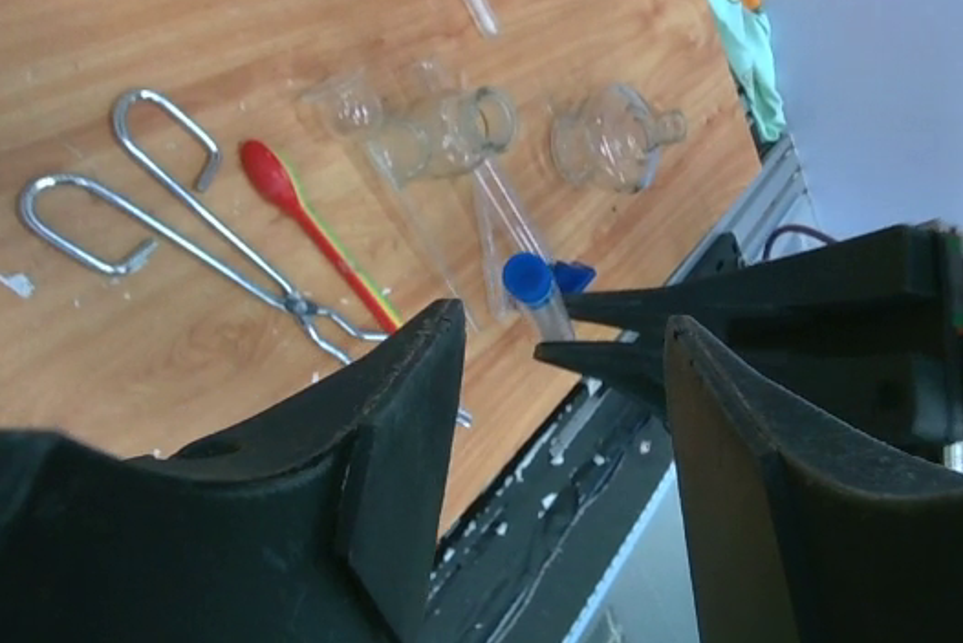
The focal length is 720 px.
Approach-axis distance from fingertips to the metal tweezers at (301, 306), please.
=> Approx. 11.0 cm.
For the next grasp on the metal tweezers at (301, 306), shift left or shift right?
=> Left.
